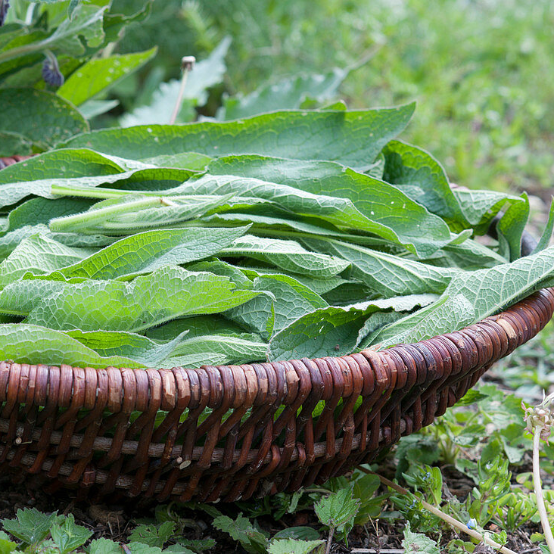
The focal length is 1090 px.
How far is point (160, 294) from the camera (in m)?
0.581
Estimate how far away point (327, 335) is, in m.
0.622
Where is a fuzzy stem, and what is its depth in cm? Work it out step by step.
Location: (100, 214)
Edge pixels: (48, 228), (160, 199)
Span in pixels = sqrt((160 - 48)^2 + (228 - 199)^2) = 116 px
Actual span: about 7.0 cm
Depth = focal length * actual span / span in pixels = 1090 * 7.0 / 116 = 65.8 cm
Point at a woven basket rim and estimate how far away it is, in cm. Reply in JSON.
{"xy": [169, 378], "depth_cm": 53.4}
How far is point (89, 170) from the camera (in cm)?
72.2
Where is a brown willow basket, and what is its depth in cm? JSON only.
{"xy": [124, 403], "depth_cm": 53.1}
